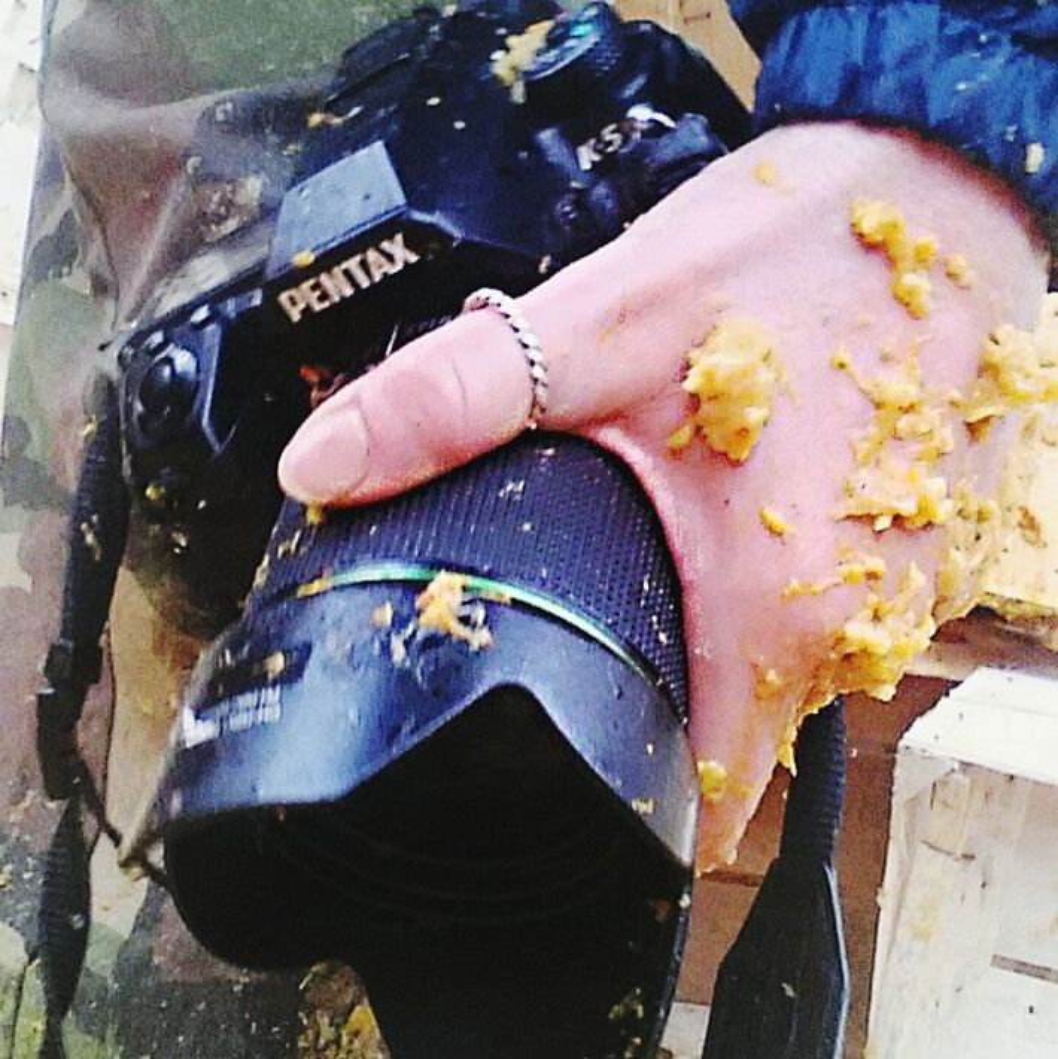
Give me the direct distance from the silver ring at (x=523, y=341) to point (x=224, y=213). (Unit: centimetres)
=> 18.2
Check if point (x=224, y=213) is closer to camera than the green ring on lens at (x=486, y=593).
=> No
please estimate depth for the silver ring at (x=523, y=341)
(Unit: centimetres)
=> 44.1
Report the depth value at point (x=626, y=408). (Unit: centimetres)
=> 45.2
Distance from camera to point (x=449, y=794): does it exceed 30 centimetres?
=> Yes
